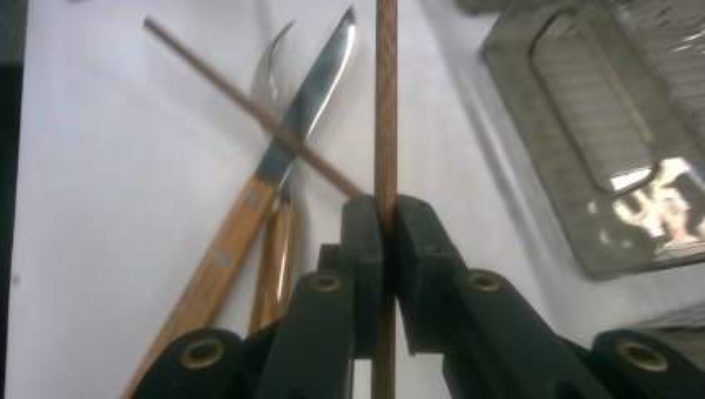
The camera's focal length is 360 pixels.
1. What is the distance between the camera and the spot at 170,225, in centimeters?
15.5 cm
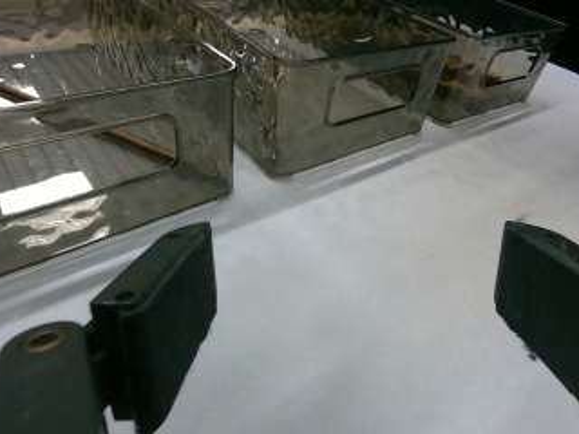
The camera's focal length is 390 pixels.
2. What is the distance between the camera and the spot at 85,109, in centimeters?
15.7 cm
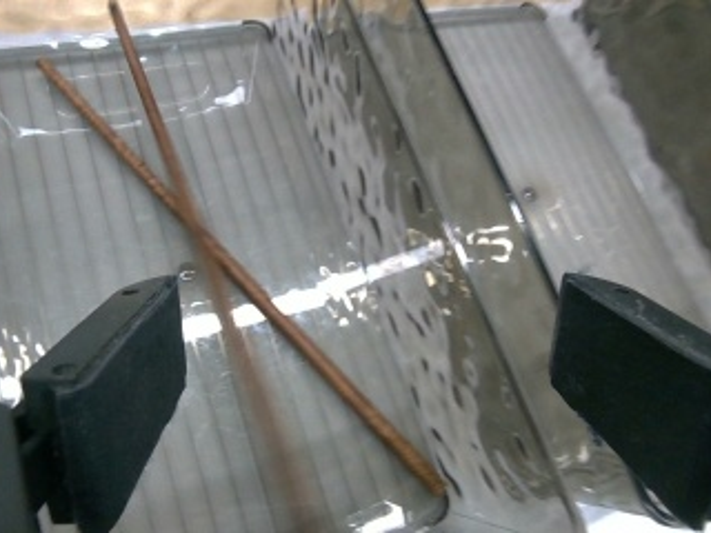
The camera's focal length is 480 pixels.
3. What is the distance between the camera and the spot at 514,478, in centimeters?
15.0 cm
